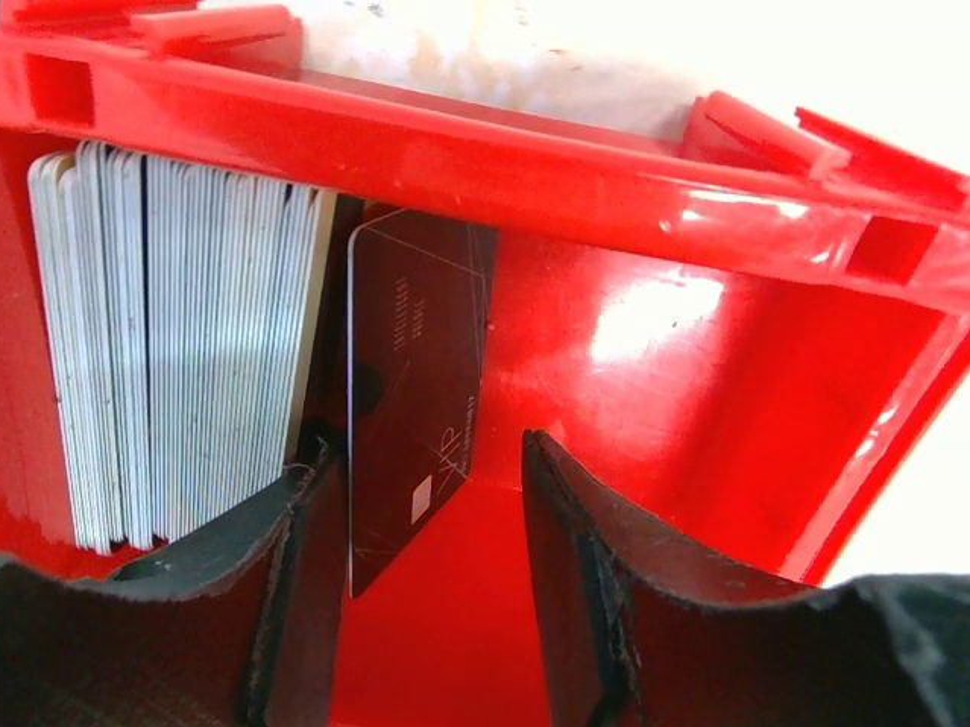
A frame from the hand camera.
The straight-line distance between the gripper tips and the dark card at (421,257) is 5 centimetres.
